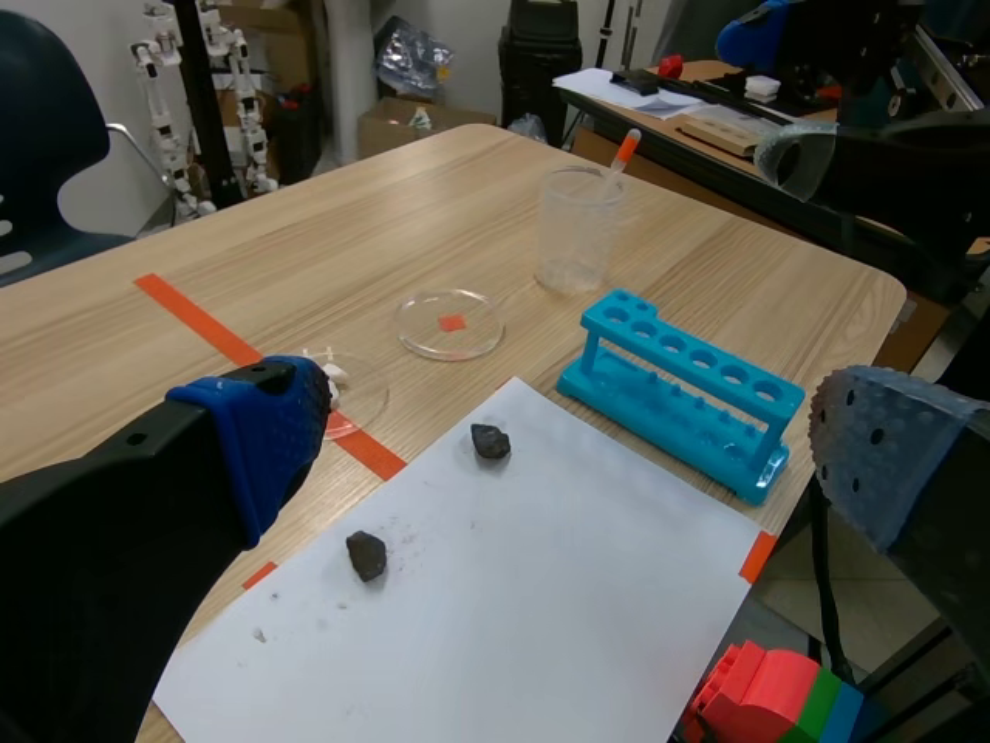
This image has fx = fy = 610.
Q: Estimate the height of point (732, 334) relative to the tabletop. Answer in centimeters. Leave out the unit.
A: 0
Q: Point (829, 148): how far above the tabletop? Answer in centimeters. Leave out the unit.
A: 24
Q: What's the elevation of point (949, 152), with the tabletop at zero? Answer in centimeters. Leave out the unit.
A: 25
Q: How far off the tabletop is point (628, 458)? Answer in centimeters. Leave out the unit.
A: 0
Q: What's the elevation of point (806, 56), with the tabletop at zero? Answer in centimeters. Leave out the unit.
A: 24
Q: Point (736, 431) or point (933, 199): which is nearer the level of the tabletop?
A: point (736, 431)
